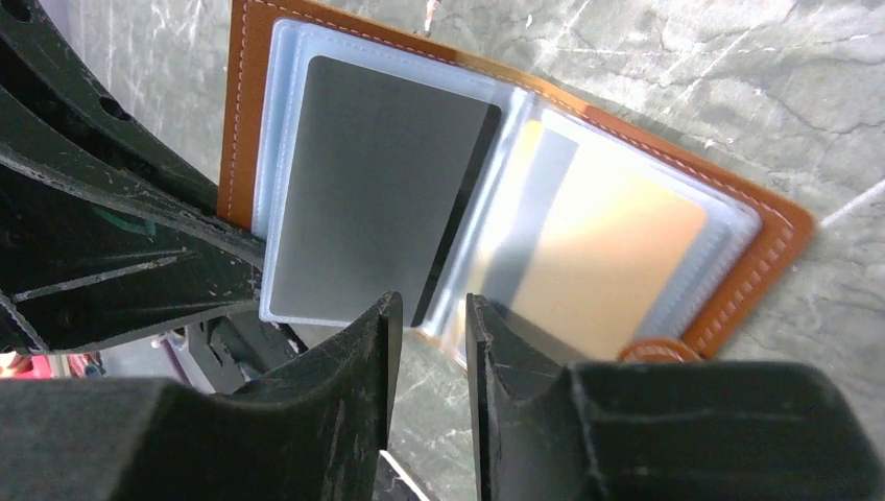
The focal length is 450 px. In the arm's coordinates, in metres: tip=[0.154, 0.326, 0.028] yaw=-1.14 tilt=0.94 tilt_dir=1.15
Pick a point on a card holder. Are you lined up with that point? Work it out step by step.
Card holder: at (431, 180)
Spot straight below the gripper: (450, 298)
Offset right in the image: about 0.004 m
Offset up in the image: about 0.041 m
Image right, in the arm's axes = (cos(yaw), sin(yaw)) = (cos(-1.14), sin(-1.14)) = (0.418, -0.909)
Image up, in the arm's axes = (-sin(yaw), cos(yaw)) = (0.909, 0.418)
Move = offset right * image right + offset up * image up = 0.004 * (0.418, -0.909) + 0.041 * (0.909, 0.418) = (0.039, 0.014) m
Target = tip + move = (0.154, 0.326) + (0.039, 0.014) = (0.193, 0.340) m
Length of the move = sqrt(0.039^2 + 0.014^2) = 0.041 m
Lined up (within 0.02 m)? 0.041 >= 0.02, so no
